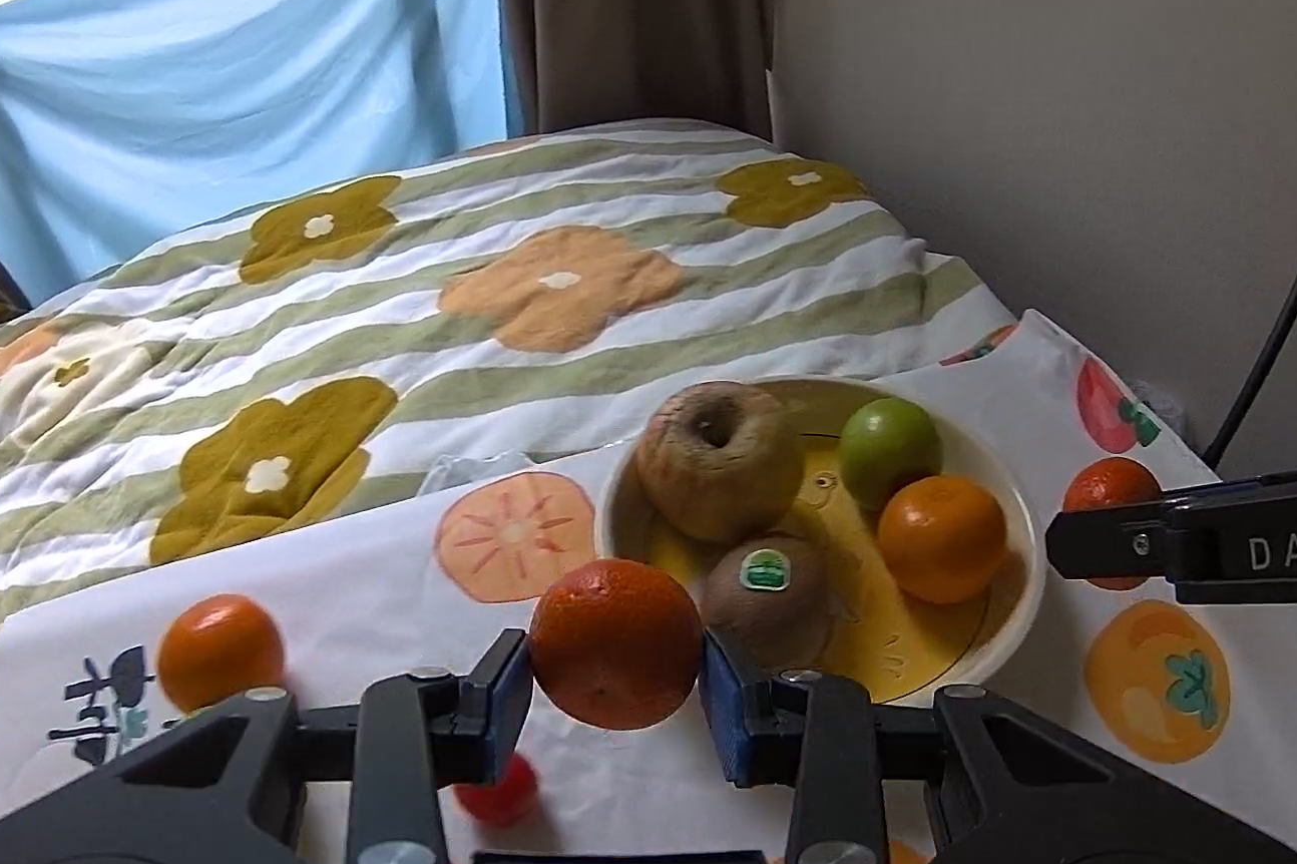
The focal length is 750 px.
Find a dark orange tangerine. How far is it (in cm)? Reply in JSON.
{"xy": [615, 643], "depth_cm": 13.5}
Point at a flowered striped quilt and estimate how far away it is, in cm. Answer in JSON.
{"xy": [427, 284], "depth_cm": 93.0}
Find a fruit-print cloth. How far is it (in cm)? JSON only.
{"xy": [388, 584], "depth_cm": 35.6}
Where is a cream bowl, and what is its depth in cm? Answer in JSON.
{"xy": [1025, 574], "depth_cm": 29.1}
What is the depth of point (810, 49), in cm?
122.0
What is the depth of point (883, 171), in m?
1.176
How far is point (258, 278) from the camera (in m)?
1.017
